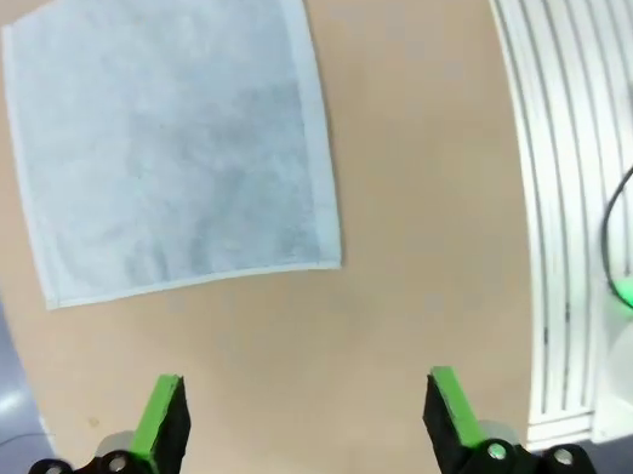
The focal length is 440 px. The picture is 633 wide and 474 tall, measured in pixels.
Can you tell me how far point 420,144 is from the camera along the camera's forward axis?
0.342m

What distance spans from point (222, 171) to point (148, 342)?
195 mm

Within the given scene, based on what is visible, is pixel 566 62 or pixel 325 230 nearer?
pixel 325 230

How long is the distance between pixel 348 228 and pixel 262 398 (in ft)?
0.620

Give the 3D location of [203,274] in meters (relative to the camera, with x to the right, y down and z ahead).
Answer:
(-0.105, 0.034, 0.397)

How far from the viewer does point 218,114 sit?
366 millimetres

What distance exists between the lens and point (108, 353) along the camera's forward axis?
1.434 feet

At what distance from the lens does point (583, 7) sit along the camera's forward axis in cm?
40.3

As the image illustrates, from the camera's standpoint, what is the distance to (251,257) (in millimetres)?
385

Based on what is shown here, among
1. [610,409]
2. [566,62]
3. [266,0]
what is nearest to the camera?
[266,0]

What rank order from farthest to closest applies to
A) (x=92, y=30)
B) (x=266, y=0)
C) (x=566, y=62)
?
(x=566, y=62), (x=92, y=30), (x=266, y=0)

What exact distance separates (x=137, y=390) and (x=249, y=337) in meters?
0.160

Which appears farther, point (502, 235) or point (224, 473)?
point (224, 473)

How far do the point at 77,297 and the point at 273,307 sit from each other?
0.747 feet

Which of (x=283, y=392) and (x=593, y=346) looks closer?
(x=283, y=392)

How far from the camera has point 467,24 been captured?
1.034 ft

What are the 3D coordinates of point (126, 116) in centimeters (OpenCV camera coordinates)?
(-17.8, -11.6, 38.1)

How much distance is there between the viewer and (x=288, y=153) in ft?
1.185

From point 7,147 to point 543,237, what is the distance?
2.066 feet

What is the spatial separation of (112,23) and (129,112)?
0.097 m

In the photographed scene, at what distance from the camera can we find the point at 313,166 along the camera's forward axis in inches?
14.17

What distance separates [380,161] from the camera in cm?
35.1

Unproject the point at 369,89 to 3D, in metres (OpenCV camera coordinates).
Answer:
(0.043, -0.120, 0.341)
